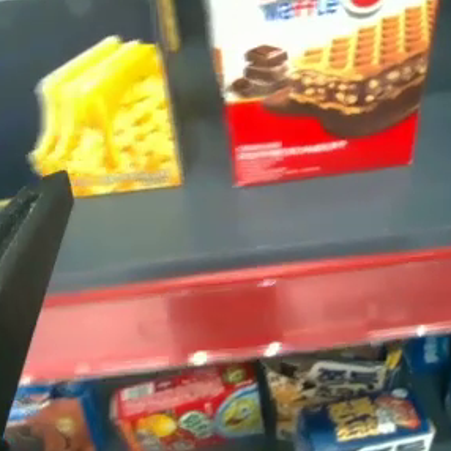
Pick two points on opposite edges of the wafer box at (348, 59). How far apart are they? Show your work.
Physical size: about 10.2 cm
Edges: (215, 59), (429, 59)
Apparent size = 429 - 215 = 214 px
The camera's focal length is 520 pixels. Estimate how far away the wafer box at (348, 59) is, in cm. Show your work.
Depth = focal length * physical size / apparent size = 520 * 10.2 / 214 = 24.8 cm
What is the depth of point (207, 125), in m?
0.328
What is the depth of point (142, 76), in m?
0.240
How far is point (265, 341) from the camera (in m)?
0.238
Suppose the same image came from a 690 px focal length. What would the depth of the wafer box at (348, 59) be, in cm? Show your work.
Depth = focal length * physical size / apparent size = 690 * 10.2 / 214 = 32.9 cm
